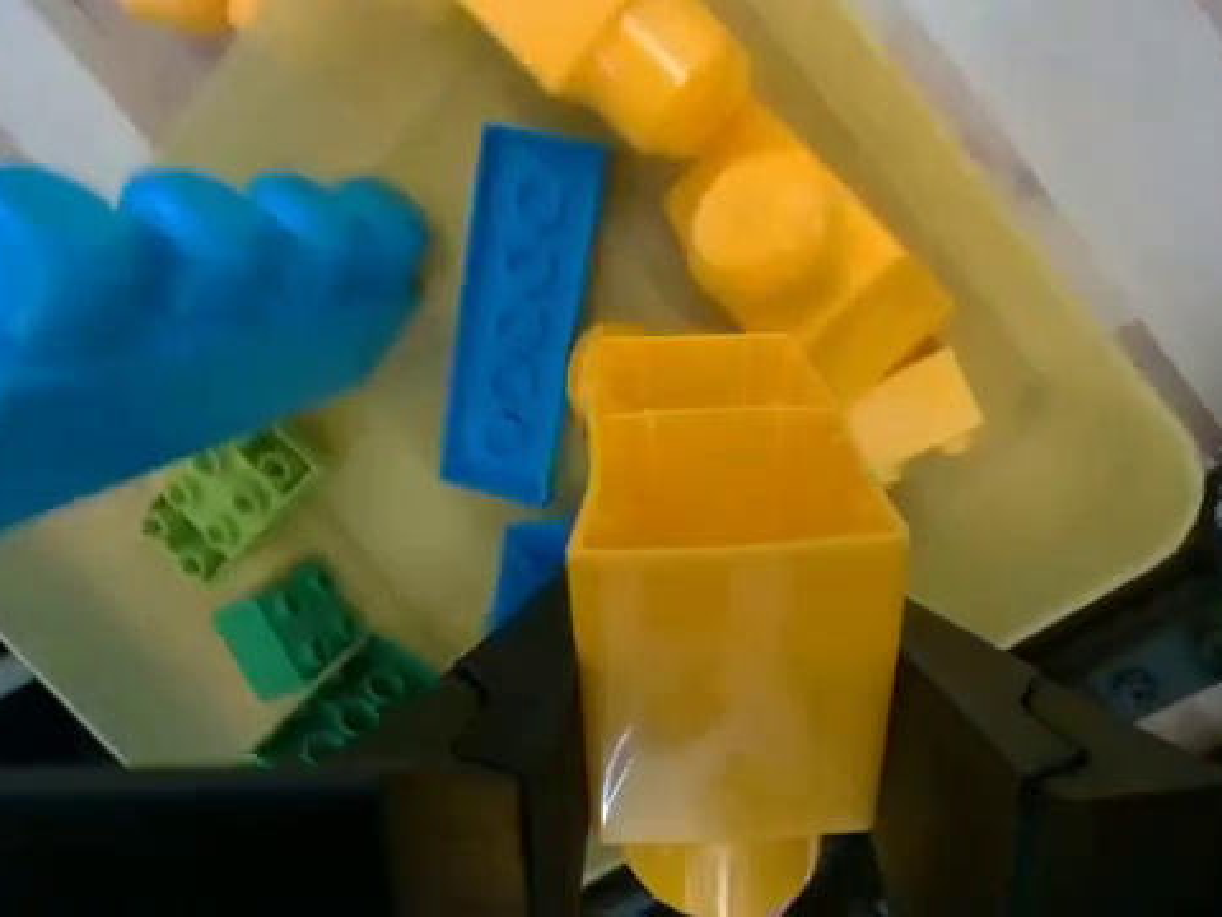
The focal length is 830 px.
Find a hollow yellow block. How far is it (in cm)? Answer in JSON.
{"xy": [726, 599], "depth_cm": 7.9}
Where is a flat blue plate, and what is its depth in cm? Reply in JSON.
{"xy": [518, 304], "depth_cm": 21.2}
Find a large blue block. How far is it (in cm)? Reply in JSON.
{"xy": [85, 304], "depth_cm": 12.2}
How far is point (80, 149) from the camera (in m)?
0.246
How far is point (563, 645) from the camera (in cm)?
8.1
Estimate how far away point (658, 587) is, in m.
0.078
